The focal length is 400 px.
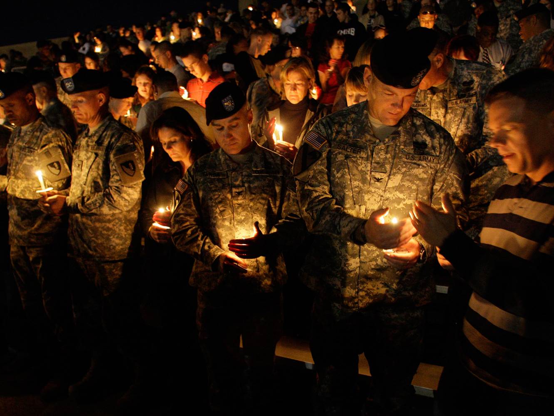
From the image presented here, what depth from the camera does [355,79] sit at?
356 centimetres

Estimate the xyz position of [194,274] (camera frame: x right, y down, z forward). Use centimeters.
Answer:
(-59, 48, 283)

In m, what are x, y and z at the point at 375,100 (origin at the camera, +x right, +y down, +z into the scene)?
(0.55, -0.60, 2.23)

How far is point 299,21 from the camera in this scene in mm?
12902

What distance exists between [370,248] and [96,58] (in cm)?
961

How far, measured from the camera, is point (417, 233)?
2.19 meters

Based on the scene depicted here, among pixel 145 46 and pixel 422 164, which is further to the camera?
pixel 145 46

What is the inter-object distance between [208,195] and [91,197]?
1.18 meters

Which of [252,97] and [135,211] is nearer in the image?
[135,211]

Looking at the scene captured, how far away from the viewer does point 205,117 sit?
14.6ft

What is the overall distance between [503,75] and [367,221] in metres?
2.14

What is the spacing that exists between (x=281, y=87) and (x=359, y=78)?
0.99 metres

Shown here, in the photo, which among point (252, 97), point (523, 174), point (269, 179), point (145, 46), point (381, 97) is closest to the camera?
point (523, 174)

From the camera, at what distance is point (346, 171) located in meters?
2.31

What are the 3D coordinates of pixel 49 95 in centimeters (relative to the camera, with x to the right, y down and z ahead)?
(-296, -147, 510)

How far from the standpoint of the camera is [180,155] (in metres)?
3.19

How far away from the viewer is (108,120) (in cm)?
334

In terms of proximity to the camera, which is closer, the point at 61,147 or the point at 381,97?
the point at 381,97

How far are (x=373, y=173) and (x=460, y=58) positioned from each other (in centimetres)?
288

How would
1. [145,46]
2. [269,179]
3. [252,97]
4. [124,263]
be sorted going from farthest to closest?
[145,46]
[252,97]
[124,263]
[269,179]

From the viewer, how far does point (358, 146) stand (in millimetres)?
2290

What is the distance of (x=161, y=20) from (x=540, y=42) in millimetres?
18829

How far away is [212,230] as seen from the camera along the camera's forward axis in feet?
8.90
